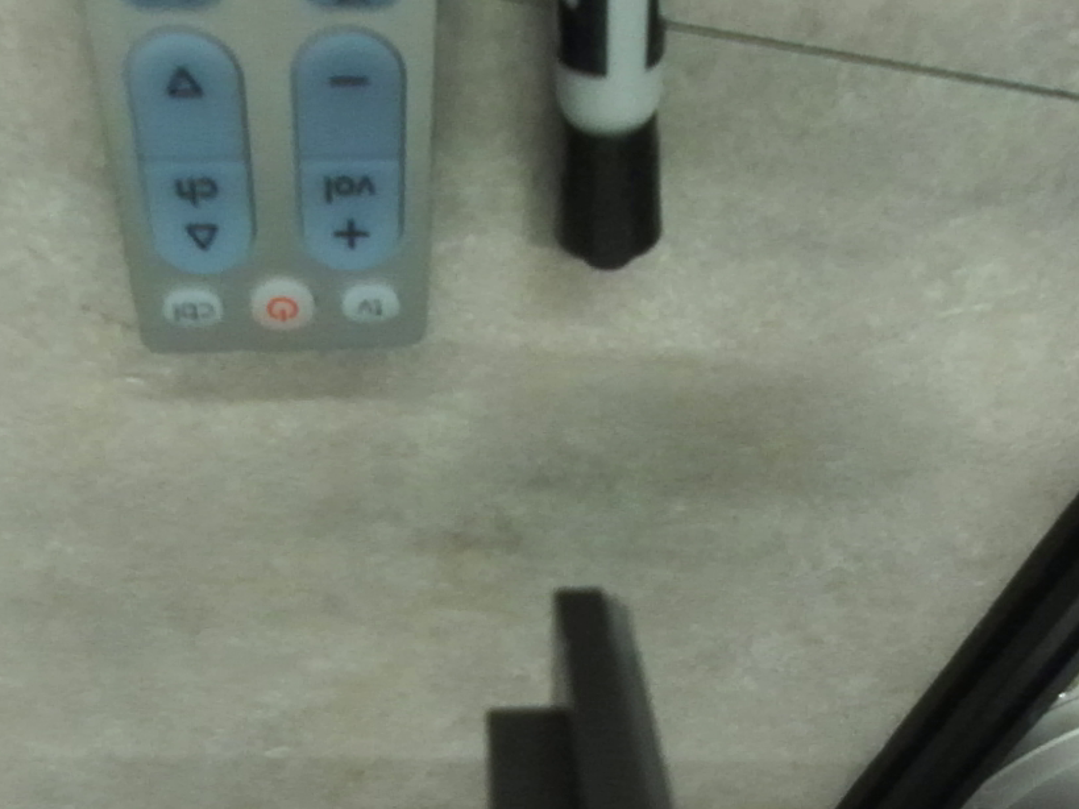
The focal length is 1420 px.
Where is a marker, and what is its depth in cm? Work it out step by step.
Pixel: (618, 37)
Edges: (555, 80), (660, 79)
Apparent span = √((660 − 555)² + (80 − 79)²) = 105 px
Actual span ≈ 1.6 cm
Depth = focal length × actual span / apparent span = 1420 × 1.6 / 105 = 21.6 cm
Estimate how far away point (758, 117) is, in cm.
23.5
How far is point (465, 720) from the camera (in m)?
0.358
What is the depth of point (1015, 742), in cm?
38.8
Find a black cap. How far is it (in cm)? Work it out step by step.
Pixel: (610, 161)
Edges: (605, 136), (609, 268)
Apparent span = √((609 − 605)² + (268 − 136)²) = 132 px
Actual span ≈ 2.2 cm
Depth = focal length × actual span / apparent span = 1420 × 2.2 / 132 = 23.7 cm
